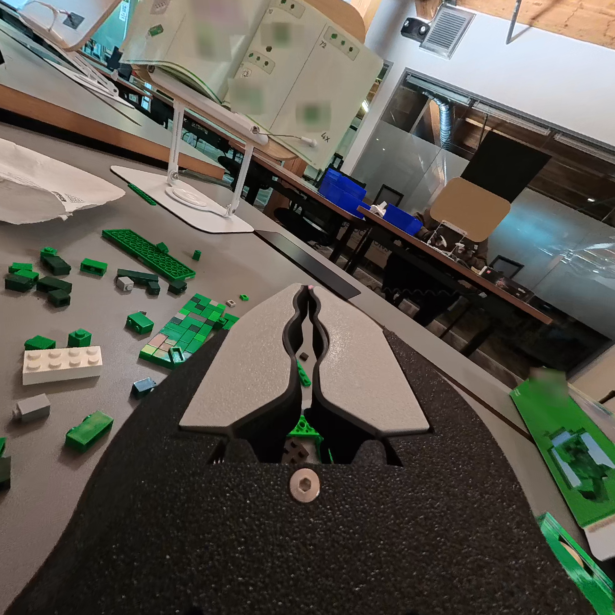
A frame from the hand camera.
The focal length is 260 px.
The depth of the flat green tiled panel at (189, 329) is 22 cm.
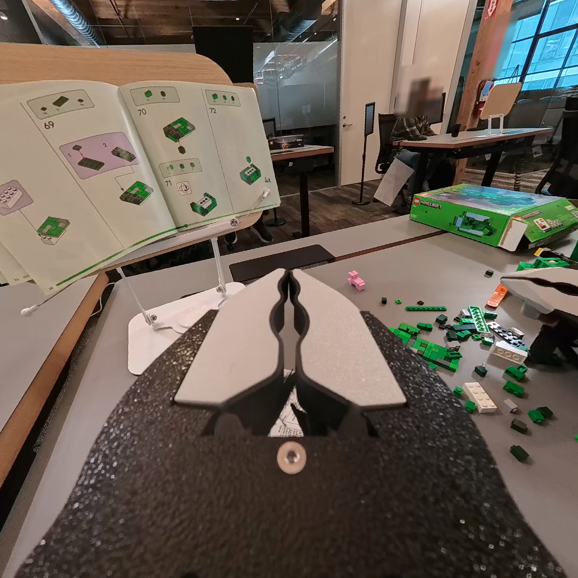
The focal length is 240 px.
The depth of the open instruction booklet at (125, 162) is 28 cm.
